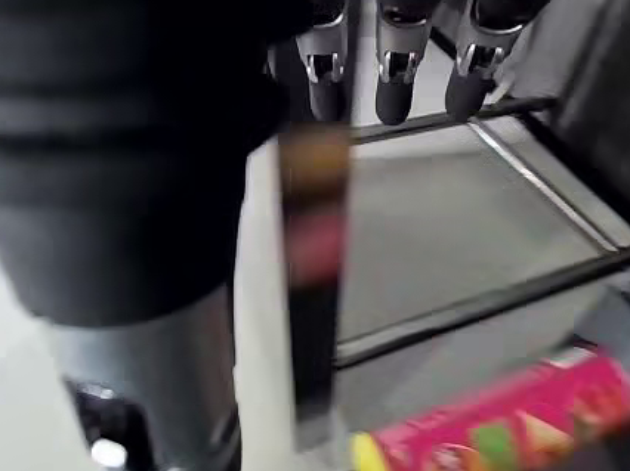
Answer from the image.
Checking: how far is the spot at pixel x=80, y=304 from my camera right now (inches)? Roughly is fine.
3

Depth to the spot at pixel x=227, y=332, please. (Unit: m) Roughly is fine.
0.09

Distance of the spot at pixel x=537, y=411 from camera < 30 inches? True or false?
True

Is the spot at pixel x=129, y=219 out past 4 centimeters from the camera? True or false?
True

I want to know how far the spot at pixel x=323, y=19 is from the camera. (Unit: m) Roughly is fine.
0.12

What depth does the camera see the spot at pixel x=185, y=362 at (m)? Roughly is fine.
0.09

